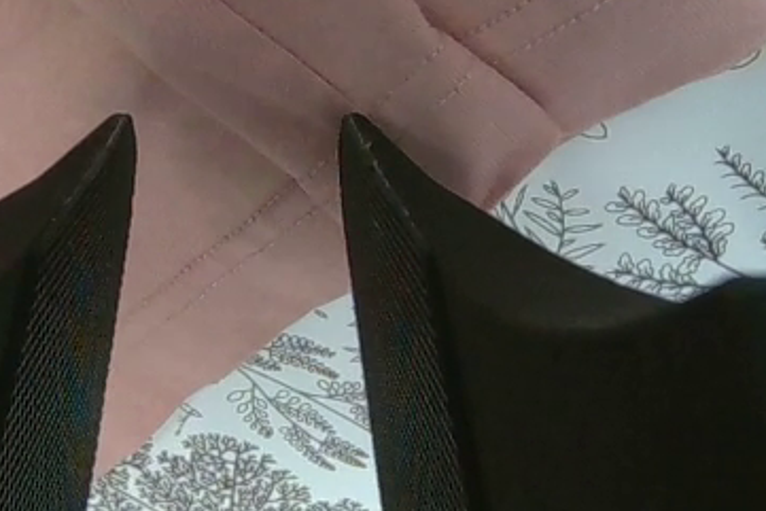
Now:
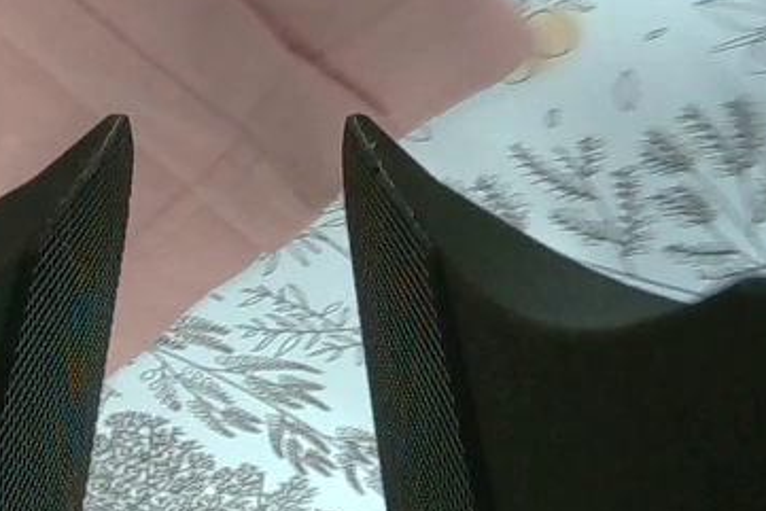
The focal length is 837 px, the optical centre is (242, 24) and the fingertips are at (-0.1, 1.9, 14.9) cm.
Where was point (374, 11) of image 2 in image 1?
out of view
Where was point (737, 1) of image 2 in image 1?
out of view
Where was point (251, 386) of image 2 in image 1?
[358, 417]
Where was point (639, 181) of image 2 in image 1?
out of view
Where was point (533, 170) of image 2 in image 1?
[746, 181]
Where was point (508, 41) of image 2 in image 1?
[742, 12]
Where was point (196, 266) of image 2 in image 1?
[300, 277]
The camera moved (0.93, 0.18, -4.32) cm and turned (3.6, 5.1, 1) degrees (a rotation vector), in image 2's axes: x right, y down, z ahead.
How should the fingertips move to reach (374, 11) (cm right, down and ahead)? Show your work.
Same point in image 1: out of view, so can't triangulate
Depth ≈ 18.6 cm
Right of the camera = (x - centre x) · depth / focal length = (374 - 242) · 18.6 / 837 = 2.9 cm
Down from the camera = (y - centre y) · depth / focal length = (11 - 24) · 18.6 / 837 = -0.3 cm
From the fingertips = (right, down, depth) - fingertips = (2.9, -0.3, 18.6) - (-0.1, 1.9, 14.9) = (3.0, -2.2, 3.7) cm
Between the fingers? no
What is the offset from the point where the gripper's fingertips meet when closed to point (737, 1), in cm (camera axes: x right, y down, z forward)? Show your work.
Same point in image 1: out of view, so can't triangulate
Depth ≈ 18.3 cm
Right of the camera = (x - centre x) · depth / focal length = (737 - 242) · 18.3 / 837 = 10.8 cm
Down from the camera = (y - centre y) · depth / focal length = (1 - 24) · 18.3 / 837 = -0.5 cm
From the fingertips = (right, down, depth) - fingertips = (10.8, -0.5, 18.3) - (-0.1, 1.9, 14.9) = (10.9, -2.4, 3.4) cm
Between the fingers? no
